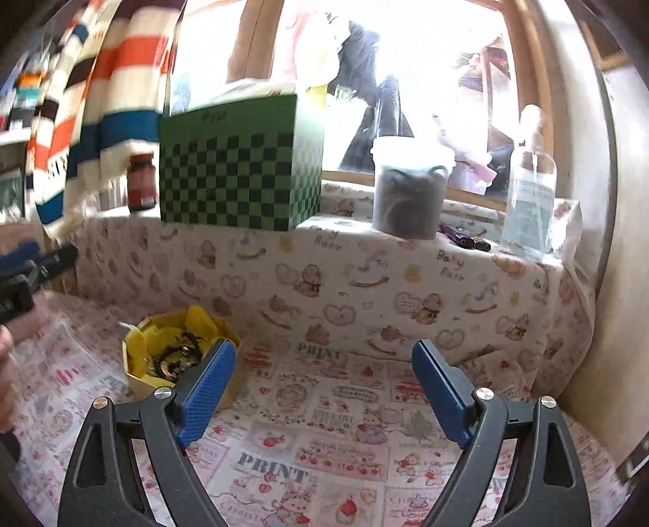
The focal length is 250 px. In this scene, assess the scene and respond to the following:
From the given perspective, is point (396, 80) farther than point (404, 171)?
Yes

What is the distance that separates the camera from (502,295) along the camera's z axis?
0.226 meters

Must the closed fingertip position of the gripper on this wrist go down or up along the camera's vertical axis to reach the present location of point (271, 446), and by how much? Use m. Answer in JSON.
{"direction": "down", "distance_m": 0.099}

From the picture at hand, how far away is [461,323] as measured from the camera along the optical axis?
0.814 ft

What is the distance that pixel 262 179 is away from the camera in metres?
0.214

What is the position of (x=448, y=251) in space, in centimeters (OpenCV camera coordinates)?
(12.4, -2.3, 22.9)

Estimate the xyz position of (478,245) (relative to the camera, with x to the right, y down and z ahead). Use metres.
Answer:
(0.173, -0.032, 0.240)

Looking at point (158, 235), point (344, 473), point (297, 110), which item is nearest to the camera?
point (344, 473)

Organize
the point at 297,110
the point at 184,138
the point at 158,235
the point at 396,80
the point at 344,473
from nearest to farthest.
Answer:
the point at 344,473 < the point at 297,110 < the point at 184,138 < the point at 158,235 < the point at 396,80

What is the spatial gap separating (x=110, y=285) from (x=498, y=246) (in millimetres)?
653

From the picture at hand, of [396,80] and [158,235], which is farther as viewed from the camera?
[396,80]

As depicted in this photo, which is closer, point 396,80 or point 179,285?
point 179,285

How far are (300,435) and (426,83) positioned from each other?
0.983m

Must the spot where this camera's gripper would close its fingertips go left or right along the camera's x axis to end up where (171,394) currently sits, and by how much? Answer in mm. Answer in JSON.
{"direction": "left", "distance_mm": 53}

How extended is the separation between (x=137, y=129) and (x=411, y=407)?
0.531 meters

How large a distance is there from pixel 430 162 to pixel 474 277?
0.415ft

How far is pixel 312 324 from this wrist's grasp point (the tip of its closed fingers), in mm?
160

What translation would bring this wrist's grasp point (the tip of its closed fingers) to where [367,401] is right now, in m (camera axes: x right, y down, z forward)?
(0.039, 0.085, 0.083)

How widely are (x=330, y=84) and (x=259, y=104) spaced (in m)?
0.590

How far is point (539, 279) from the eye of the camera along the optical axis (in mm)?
209

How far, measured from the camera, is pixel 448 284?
23.7 centimetres

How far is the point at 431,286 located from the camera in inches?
9.52

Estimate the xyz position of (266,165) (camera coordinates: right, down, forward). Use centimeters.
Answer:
(-5.3, -9.9, 20.8)

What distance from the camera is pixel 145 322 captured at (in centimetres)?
21.5

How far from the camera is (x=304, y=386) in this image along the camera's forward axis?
22.8 centimetres

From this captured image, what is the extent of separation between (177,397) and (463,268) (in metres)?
0.255

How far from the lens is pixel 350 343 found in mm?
285
